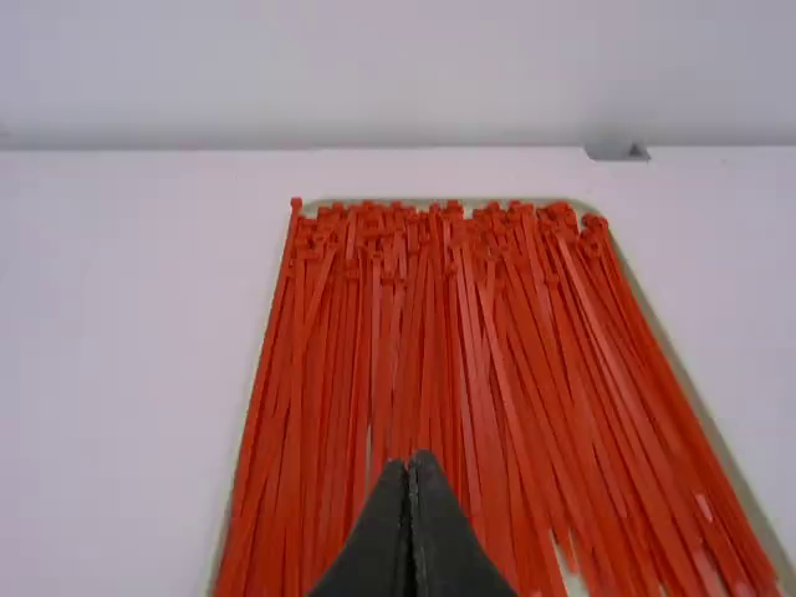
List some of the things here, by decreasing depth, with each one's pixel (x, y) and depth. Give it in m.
- red zip tie: [335, 363]; 0.301 m
- red zip tie: [363, 371]; 0.296 m
- red zip tie: [411, 387]; 0.289 m
- red zip tie: [382, 404]; 0.281 m
- red zip tie: [493, 470]; 0.253 m
- red zip tie: [342, 476]; 0.250 m
- red zip tie: [470, 480]; 0.248 m
- red zip tie: [656, 504]; 0.241 m
- red zip tie: [743, 536]; 0.230 m
- red zip tie: [240, 536]; 0.228 m
- red zip tie: [723, 551]; 0.225 m
- red zip tie: [636, 573]; 0.222 m

